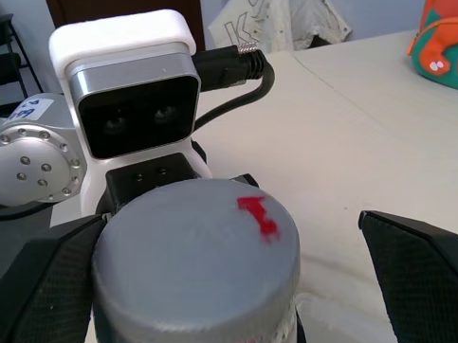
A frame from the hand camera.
- Width of the grey ribbed lid @ (188, 266) please.
(A) 4.8 centimetres (B) 3.3 centimetres
- (A) 4.8 centimetres
